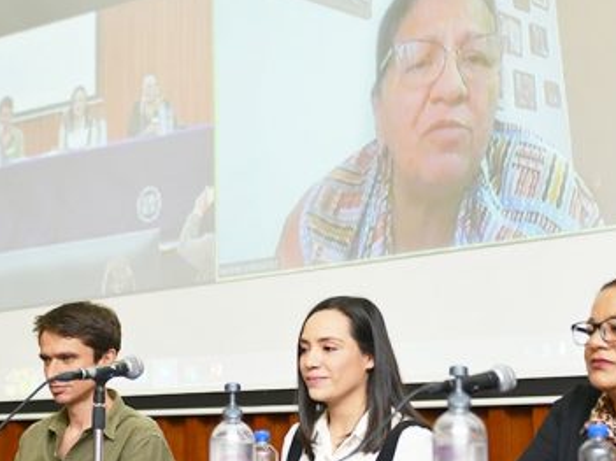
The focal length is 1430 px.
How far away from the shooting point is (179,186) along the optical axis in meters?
4.92

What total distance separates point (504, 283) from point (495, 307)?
0.07 metres

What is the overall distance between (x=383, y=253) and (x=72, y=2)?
1.74 m

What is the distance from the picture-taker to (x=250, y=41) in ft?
15.6

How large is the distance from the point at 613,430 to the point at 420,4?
6.26 feet

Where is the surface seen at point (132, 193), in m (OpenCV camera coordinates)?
(-0.62, -0.13, 5.06)

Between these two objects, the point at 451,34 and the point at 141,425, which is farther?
the point at 451,34

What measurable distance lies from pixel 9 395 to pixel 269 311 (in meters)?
1.28

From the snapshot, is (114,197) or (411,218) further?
(114,197)

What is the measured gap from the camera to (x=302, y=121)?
4.59 meters

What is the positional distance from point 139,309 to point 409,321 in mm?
1138

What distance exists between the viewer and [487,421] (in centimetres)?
418

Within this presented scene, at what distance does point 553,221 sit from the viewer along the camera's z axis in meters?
4.00

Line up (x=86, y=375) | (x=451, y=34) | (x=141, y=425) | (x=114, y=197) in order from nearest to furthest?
(x=86, y=375) < (x=141, y=425) < (x=451, y=34) < (x=114, y=197)

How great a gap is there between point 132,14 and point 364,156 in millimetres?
1209

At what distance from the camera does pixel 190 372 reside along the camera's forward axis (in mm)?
4804

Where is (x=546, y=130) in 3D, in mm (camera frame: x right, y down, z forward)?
(667, -280, 4041)

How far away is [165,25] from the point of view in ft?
16.5

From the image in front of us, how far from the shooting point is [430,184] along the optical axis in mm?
4295

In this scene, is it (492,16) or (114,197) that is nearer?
(492,16)

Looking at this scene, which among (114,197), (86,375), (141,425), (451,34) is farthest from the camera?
(114,197)

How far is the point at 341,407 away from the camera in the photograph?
3196mm

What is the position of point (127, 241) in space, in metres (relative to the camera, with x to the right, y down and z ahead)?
(-0.64, 0.04, 5.05)
